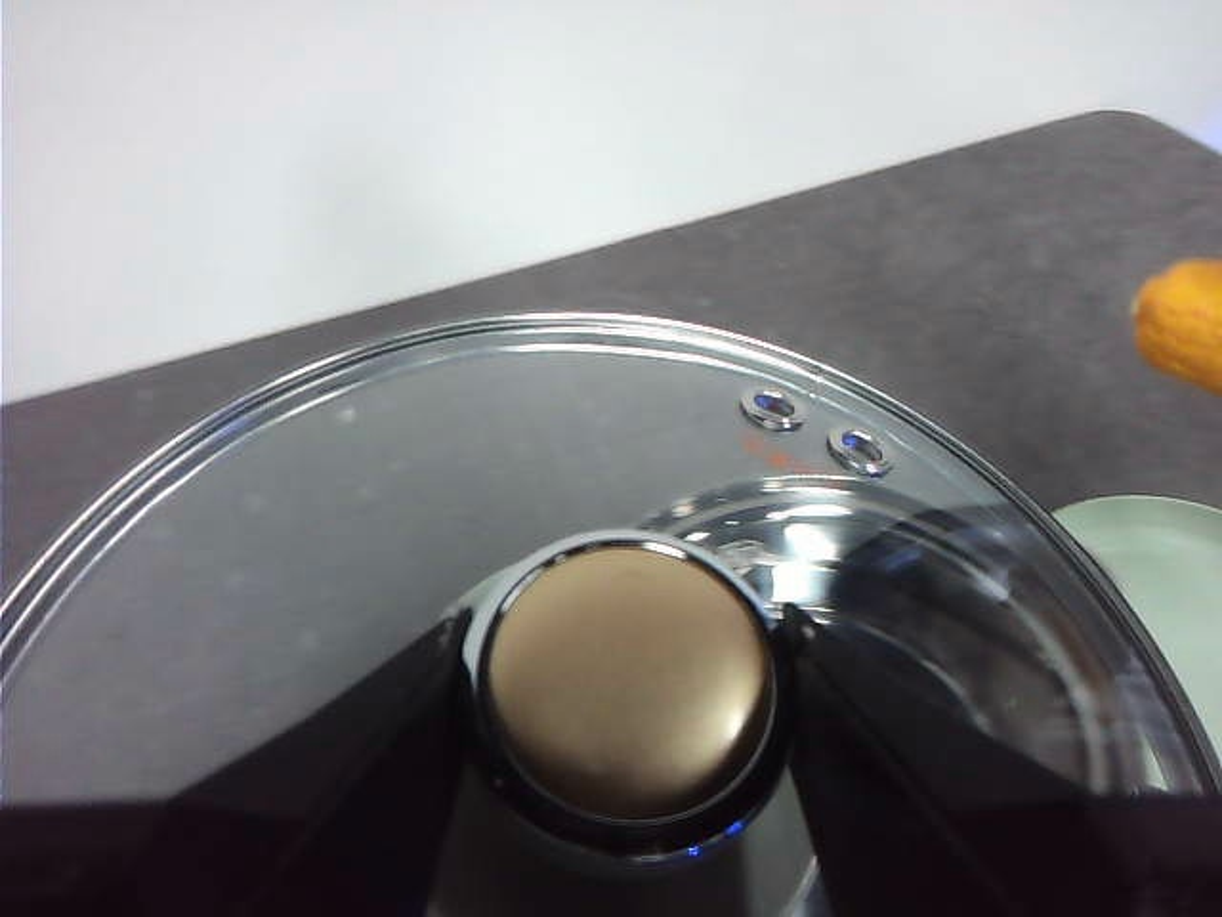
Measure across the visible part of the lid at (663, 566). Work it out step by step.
Real span ≈ 20.1 cm
Opposite edges: (35, 566), (1095, 566)
Span in pixels = 1095 - 35 = 1060 px
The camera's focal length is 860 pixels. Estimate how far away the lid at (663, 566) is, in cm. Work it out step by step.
Distance = focal length · real span / span in pixels = 860 · 20.1 / 1060 = 16.3 cm
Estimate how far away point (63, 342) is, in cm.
69.5
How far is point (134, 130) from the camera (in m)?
0.61
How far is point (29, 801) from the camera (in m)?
0.14
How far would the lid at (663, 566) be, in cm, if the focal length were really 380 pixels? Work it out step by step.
Distance = focal length · real span / span in pixels = 380 · 20.1 / 1060 = 7.2 cm
